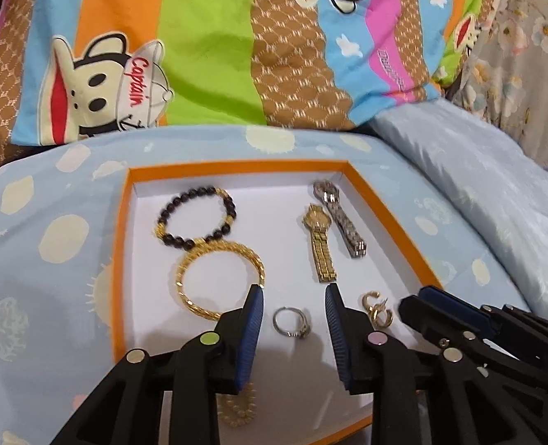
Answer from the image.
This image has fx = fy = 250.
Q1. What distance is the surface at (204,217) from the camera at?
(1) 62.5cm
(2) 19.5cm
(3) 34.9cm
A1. 2

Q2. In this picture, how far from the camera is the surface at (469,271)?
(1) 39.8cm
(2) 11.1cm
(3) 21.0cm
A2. 3

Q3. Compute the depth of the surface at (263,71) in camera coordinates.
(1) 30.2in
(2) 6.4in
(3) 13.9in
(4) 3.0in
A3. 3

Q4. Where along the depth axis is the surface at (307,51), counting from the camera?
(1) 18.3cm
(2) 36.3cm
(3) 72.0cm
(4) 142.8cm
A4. 2

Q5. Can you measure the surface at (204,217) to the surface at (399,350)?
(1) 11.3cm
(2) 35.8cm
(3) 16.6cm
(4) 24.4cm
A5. 3

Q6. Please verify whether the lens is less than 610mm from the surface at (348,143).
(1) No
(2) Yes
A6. 2

